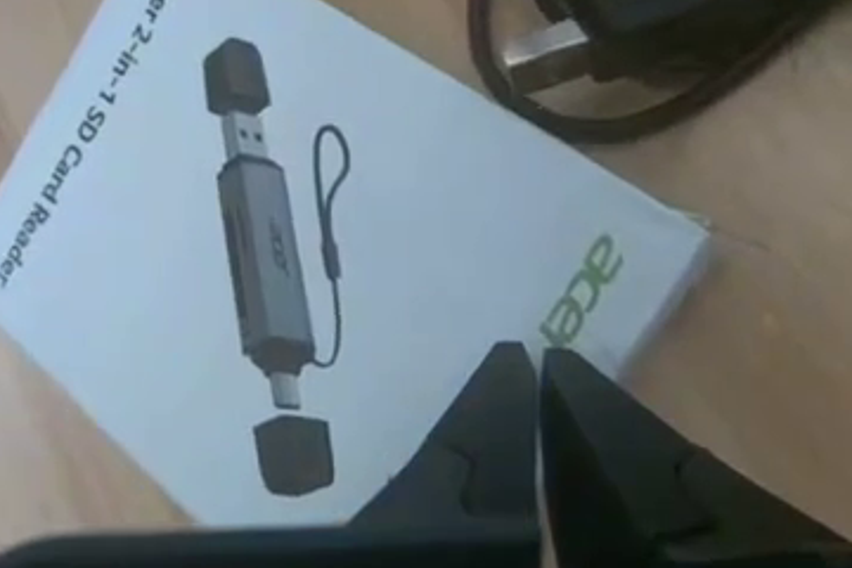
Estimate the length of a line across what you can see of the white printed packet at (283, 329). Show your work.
Real size ≈ 8.6 cm
Endpoints: (180, 506), (437, 69)
Size in pixels = √((437 − 180)² + (506 − 69)²) = 507 px
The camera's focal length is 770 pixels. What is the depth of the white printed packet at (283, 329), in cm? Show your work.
Distance = focal length × real size ÷ size in pixels = 770 × 8.6 ÷ 507 = 13.1 cm
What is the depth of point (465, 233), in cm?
11.8
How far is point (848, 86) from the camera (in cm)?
11.7
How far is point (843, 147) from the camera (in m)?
0.116
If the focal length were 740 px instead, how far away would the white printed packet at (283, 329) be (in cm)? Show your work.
Distance = focal length × real size ÷ size in pixels = 740 × 8.6 ÷ 507 = 12.6 cm
